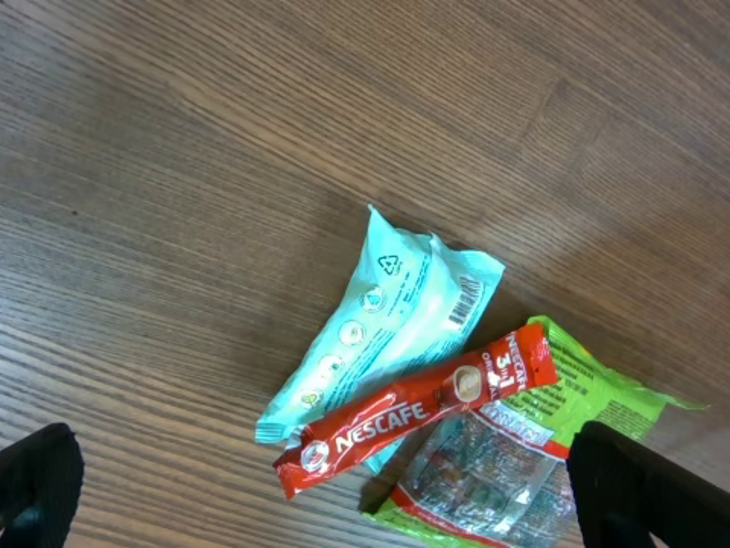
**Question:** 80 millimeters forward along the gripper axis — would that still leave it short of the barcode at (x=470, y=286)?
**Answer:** yes

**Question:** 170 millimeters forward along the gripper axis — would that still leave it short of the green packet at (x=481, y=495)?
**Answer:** no

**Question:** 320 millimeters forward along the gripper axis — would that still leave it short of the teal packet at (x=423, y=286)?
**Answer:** no

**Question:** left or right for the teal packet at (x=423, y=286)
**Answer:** Looks like right.

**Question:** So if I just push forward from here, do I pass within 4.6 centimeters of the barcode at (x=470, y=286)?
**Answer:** no

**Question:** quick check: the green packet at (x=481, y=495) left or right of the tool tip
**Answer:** Easy: right.

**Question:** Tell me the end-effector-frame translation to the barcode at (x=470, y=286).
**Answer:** Measured from the fingertips in the tool frame, the barcode at (x=470, y=286) lies 71 millimeters right, 39 millimeters down and 144 millimeters forward.

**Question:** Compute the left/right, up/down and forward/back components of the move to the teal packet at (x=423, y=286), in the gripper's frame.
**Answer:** It's 45 millimeters right, 32 millimeters down and 130 millimeters forward.

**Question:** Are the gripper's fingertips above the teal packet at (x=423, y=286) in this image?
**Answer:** No.

